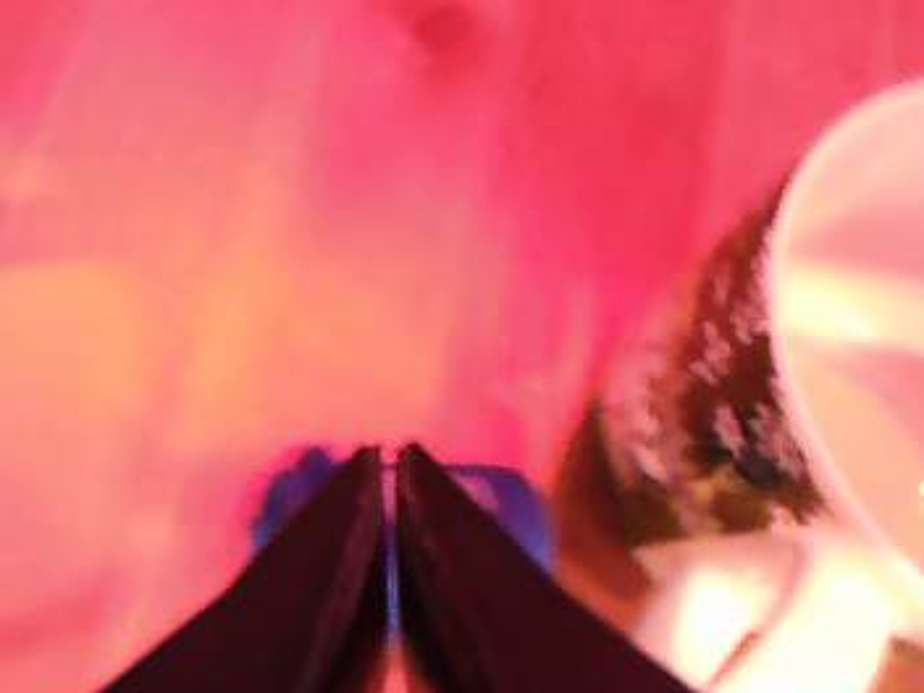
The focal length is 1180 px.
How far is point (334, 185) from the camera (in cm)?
24.1
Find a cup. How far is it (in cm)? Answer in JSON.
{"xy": [883, 431], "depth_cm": 22.4}
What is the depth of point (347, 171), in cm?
24.3
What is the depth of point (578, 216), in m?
0.248
